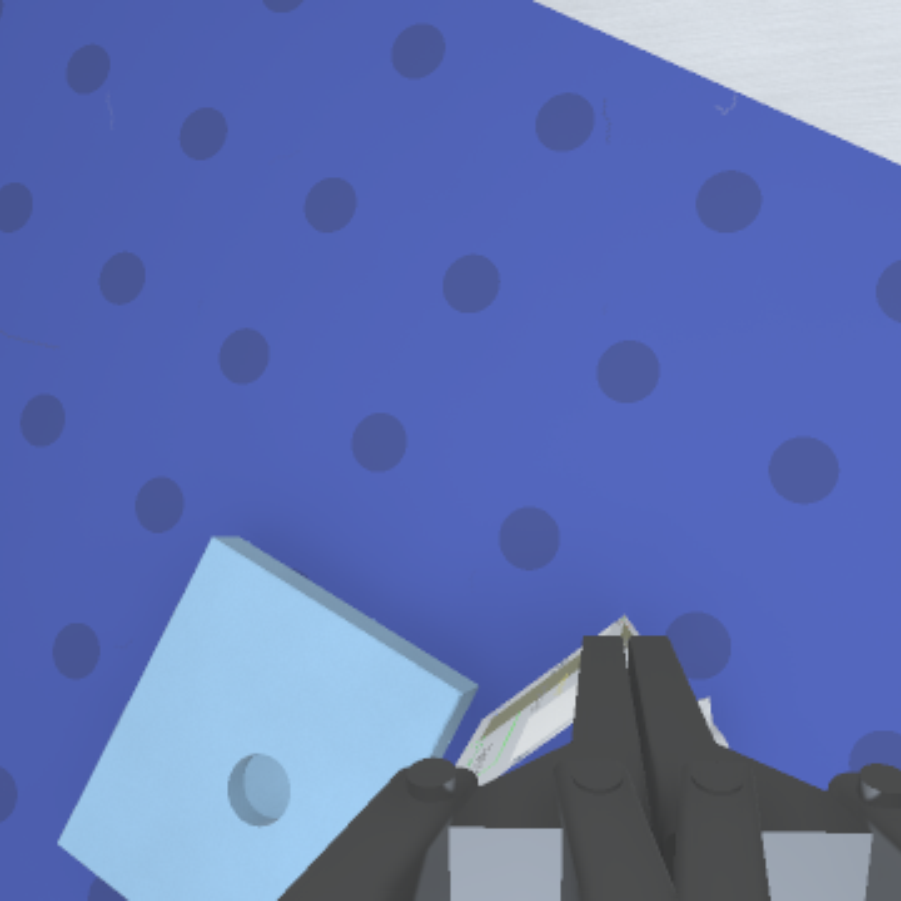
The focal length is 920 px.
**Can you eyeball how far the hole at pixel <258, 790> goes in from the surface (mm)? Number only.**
7

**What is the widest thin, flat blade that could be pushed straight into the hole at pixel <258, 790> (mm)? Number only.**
16

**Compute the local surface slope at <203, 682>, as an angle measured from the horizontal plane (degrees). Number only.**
0

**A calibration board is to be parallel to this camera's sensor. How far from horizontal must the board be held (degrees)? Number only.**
21

